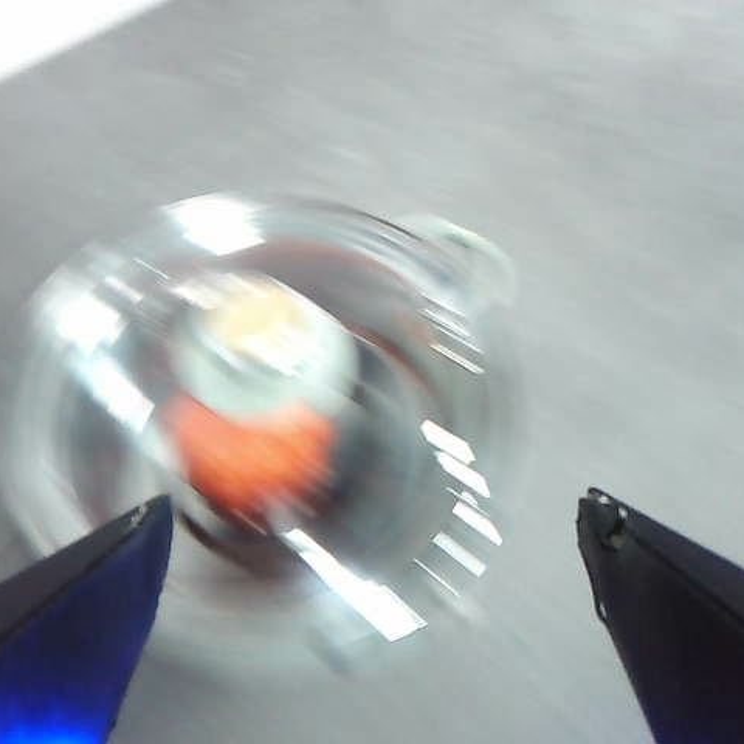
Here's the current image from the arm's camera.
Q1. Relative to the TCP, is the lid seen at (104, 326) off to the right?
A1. No.

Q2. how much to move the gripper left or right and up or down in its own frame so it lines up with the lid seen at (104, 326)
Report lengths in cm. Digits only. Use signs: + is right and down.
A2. -14.4, 3.6

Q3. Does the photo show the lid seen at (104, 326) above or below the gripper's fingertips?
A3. Above.

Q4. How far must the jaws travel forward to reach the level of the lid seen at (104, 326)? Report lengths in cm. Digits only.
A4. 24.4

